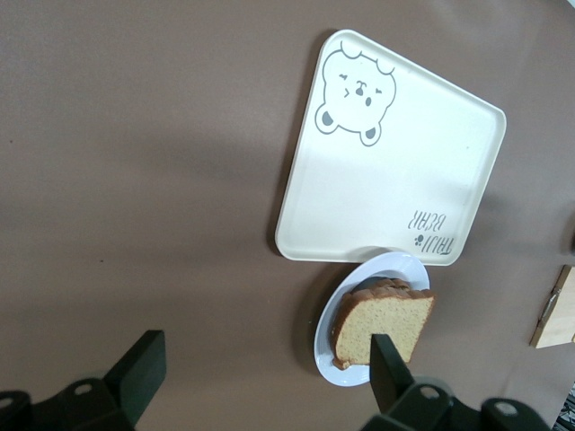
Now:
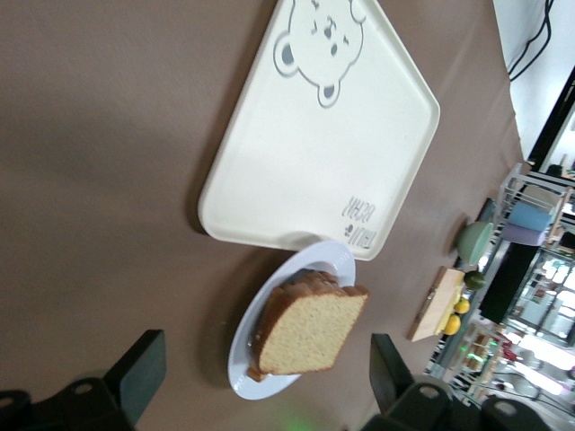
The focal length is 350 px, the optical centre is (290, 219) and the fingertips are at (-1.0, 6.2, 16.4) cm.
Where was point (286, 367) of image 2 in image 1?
[361, 358]
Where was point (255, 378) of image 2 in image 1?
[339, 367]
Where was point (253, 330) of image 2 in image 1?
[330, 327]
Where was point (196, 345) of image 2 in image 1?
[290, 340]
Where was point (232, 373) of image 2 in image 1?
[319, 362]
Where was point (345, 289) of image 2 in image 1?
[409, 293]
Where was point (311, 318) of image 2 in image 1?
[376, 317]
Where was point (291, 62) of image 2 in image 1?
[331, 122]
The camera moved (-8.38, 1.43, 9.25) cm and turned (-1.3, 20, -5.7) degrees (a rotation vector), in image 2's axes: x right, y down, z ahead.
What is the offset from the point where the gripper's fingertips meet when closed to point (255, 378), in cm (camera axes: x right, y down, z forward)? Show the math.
Match in image 1: (339, 367)
Lens distortion: small
With the camera's turn undone = (339, 367) rotated by (1.3, -20, 5.7) degrees = (201, 358)
Disparity in x = 201 − 255 = -54 px
Pixels from centre = 201 − 290 = -89 px
Depth = (focal length × move right − pixels from centre × move ahead) ÷ disparity = (350 × (-8.38) − (-89) × 9.25) ÷ (-54) = (-2933 − (-823.25)) ÷ (-54) = -2109.75 ÷ (-54) = 39.1 cm
Right of the camera = (x − centre x) × depth ÷ focal length = (255 − 290) × 39.1 ÷ 350 = -3.9 cm
Down from the camera = (y − centre y) × depth ÷ focal length = (378 − 219) × 39.1 ÷ 350 = 17.8 cm
From the fingertips = (right, down, depth) − fingertips = (-3.9, 17.8, 39.1) − (-1.0, 6.2, 16.4) = (-2.9, 11.6, 22.7) cm
Between the fingers? no
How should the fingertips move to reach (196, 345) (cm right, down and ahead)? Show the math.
Match in image 1: (290, 340)
Lens distortion: small
With the camera's turn undone = (290, 340) rotated by (1.3, -20, 5.7) degrees = (150, 332)
Disparity in x = 150 − 196 = -46 px
Pixels from centre = 150 − 290 = -140 px
Depth = (focal length × move right − pixels from centre × move ahead) ÷ disparity = (350 × (-8.38) − (-140) × 9.25) ÷ (-46) = (-2933 − (-1295)) ÷ (-46) = -1638 ÷ (-46) = 35.6 cm
Right of the camera = (x − centre x) × depth ÷ focal length = (196 − 290) × 35.6 ÷ 350 = -9.6 cm
Down from the camera = (y − centre y) × depth ÷ focal length = (345 − 219) × 35.6 ÷ 350 = 12.8 cm
From the fingertips = (right, down, depth) − fingertips = (-9.6, 12.8, 35.6) − (-1.0, 6.2, 16.4) = (-8.6, 6.6, 19.2) cm
Between the fingers? no
